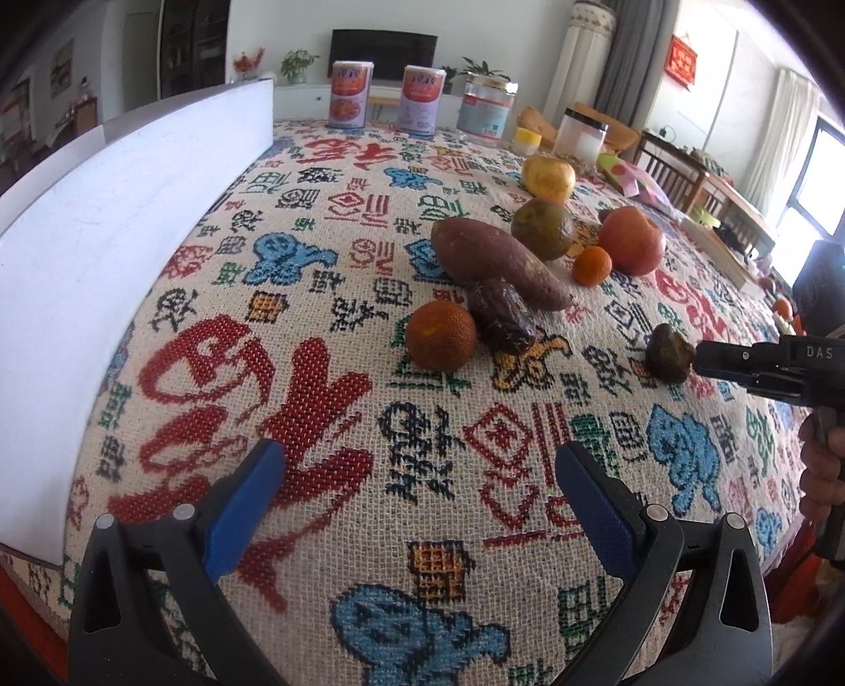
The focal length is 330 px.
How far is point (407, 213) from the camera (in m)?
0.249
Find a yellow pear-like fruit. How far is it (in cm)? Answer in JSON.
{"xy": [547, 177], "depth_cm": 29.9}
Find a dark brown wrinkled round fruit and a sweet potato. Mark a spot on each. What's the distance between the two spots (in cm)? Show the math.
Dark brown wrinkled round fruit: at (500, 313), depth ≈ 14.3 cm
Sweet potato: at (473, 251), depth ≈ 17.0 cm
Offset across the image ≈ 3.7 cm
Depth offset = 17.0 − 14.3 = 2.7 cm
Total distance = √(offset across the image² + depth offset²) = √(3.7² + 2.7²) = 4.6 cm
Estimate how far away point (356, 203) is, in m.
0.250
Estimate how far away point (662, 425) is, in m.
0.148
